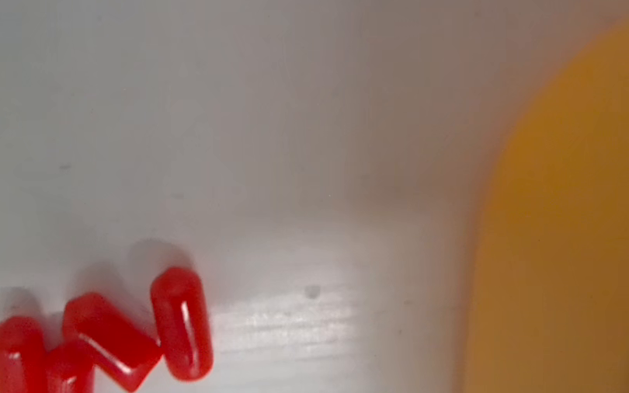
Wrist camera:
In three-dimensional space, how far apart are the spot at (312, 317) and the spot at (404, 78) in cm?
5.4 centimeters
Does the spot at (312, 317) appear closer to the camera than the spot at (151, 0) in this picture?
nope
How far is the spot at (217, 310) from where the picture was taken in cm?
12.0 centimeters
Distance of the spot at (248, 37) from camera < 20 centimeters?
yep
